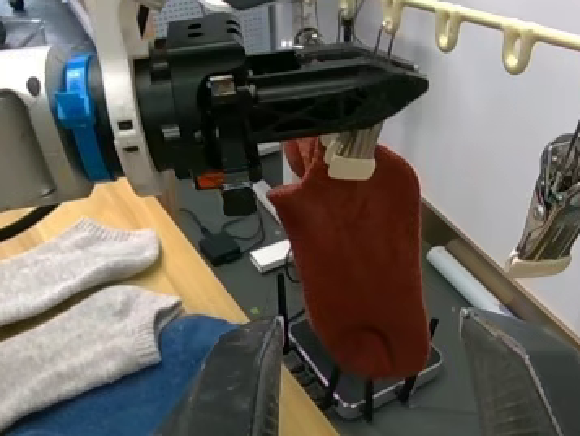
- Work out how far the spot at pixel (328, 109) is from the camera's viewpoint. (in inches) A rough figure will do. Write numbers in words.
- ten inches
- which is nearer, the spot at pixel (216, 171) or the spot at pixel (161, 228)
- the spot at pixel (216, 171)
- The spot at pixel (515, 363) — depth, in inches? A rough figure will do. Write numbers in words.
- three inches
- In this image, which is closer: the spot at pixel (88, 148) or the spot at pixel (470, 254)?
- the spot at pixel (88, 148)
